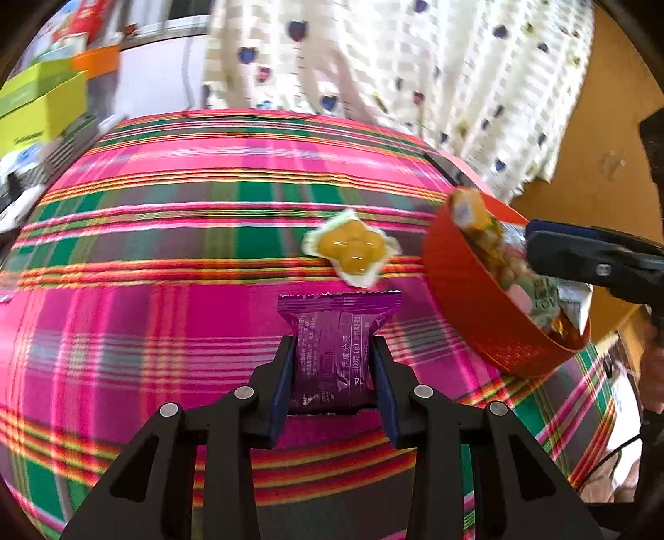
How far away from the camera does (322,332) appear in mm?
110

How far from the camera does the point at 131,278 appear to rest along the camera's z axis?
0.14 meters

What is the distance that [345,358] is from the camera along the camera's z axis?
0.10 metres

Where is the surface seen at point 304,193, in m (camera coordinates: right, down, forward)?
(-0.027, -0.089, 0.254)

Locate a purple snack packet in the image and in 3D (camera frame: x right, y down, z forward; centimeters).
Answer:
(337, 341), at (0.3, 2.7, 10.7)

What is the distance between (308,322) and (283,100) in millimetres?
655

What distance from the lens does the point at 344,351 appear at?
0.11 metres

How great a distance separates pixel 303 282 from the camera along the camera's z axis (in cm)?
17.7

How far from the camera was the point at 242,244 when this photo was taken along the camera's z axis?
7.39 inches

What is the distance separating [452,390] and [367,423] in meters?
0.07

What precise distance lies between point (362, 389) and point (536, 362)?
14.7cm

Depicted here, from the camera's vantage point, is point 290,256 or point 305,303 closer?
point 305,303

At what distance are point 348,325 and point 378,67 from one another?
2.242 feet

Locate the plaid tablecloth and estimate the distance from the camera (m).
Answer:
(166, 258), 0.160 m

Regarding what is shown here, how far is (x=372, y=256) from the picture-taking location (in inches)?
7.57

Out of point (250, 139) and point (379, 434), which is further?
point (250, 139)

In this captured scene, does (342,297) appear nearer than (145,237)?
Yes

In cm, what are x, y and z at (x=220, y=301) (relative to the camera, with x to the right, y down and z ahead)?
(-6.9, 1.4, 15.1)

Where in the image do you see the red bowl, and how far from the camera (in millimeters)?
(469, 299), 164 millimeters

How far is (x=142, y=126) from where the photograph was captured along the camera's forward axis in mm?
322
